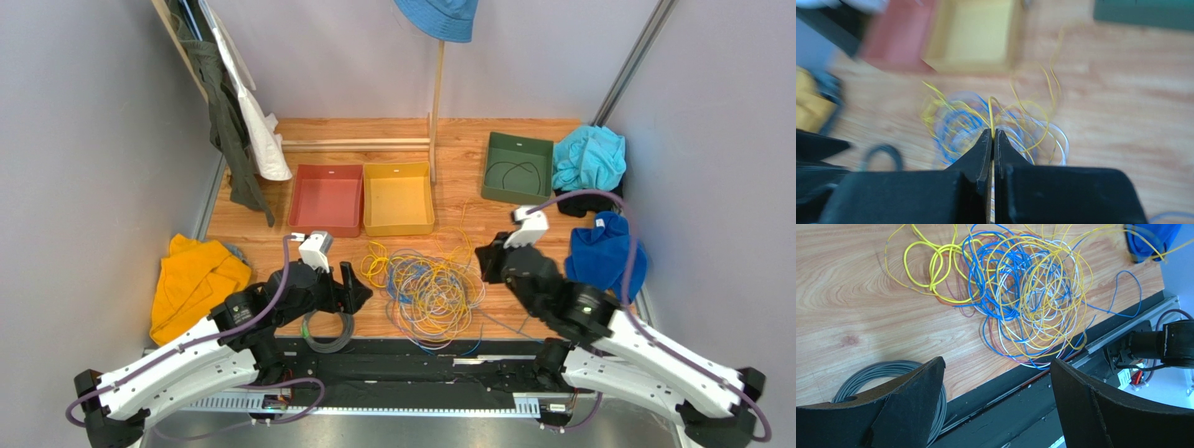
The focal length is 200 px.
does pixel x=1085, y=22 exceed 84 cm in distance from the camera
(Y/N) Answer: N
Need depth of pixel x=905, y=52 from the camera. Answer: 52.9 cm.
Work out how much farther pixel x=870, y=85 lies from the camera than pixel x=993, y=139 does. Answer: 41.9 cm more distance.
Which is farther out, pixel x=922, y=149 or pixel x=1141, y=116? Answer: Pixel x=922, y=149 sits farther back.
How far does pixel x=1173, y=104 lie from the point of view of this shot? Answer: It's about 29.9 cm away.
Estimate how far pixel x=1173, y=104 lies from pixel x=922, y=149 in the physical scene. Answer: Around 45.0 cm.
